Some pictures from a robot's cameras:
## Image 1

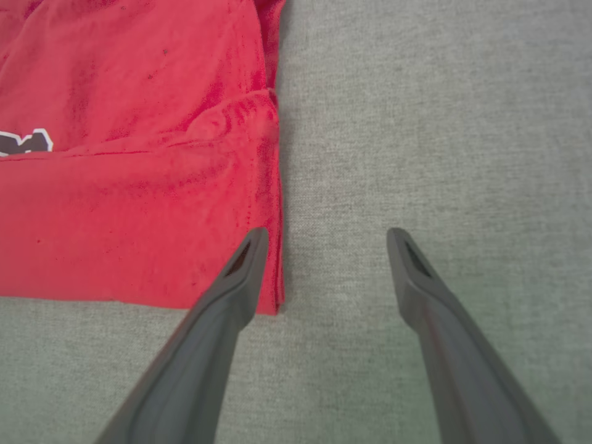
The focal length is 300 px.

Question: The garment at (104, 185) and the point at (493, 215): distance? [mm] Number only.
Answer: 182

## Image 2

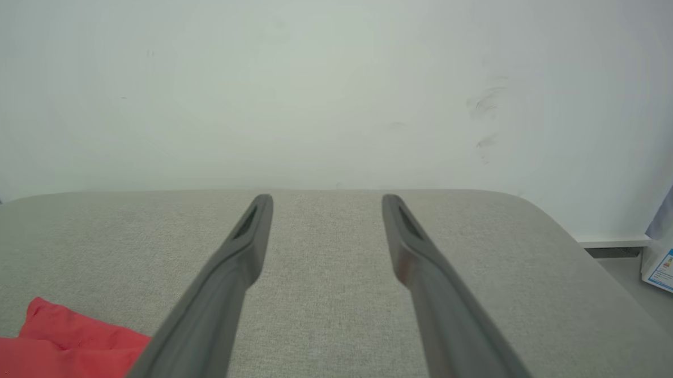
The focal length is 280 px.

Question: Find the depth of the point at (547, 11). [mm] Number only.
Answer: 521

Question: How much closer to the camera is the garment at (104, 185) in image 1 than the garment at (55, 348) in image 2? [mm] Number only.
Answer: 61

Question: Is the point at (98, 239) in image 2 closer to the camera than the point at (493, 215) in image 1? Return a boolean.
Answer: False

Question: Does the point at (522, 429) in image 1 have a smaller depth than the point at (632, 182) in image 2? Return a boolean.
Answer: True

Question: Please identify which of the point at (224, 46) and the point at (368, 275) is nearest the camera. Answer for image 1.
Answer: point at (368, 275)

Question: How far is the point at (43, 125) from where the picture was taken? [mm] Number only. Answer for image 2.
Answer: 672

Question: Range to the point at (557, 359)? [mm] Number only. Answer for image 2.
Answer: 239

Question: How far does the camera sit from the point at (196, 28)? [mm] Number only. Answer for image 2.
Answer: 559

